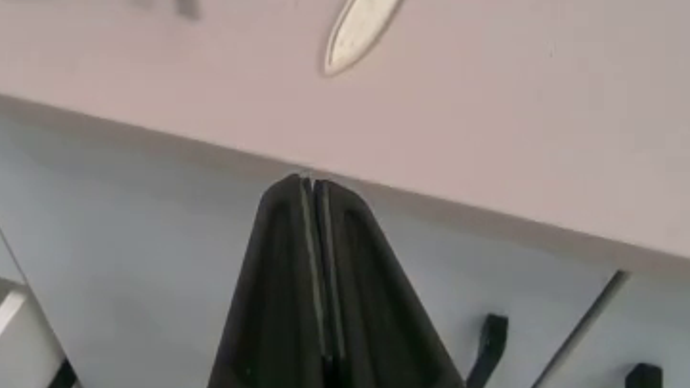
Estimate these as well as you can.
Prompt: Estimate the distance that separates the point at (314, 107) and the point at (427, 205). Measure in cm.
Response: Close to 8.5 cm.

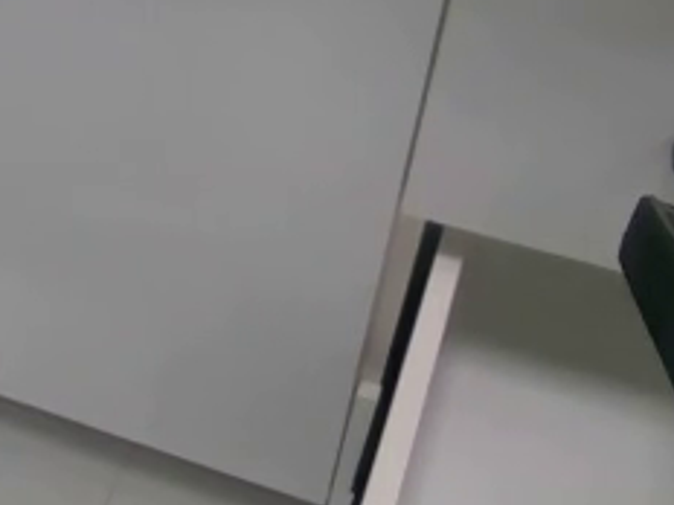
Prompt: Estimate the distance that separates the point at (443, 454) and the point at (79, 445). Measure in cm.
Response: Close to 48.9 cm.

